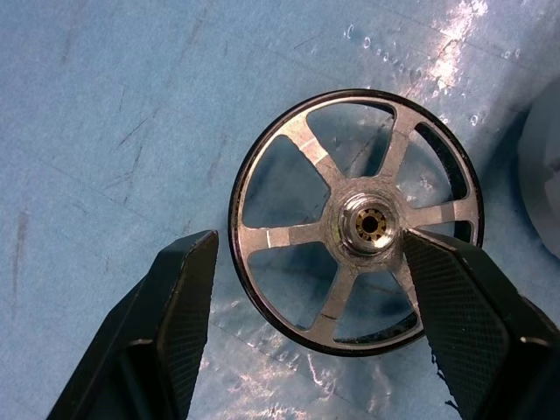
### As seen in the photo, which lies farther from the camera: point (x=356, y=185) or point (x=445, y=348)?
point (x=356, y=185)

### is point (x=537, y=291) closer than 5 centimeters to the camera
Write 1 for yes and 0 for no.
0

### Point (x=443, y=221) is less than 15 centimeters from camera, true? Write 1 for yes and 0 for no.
1

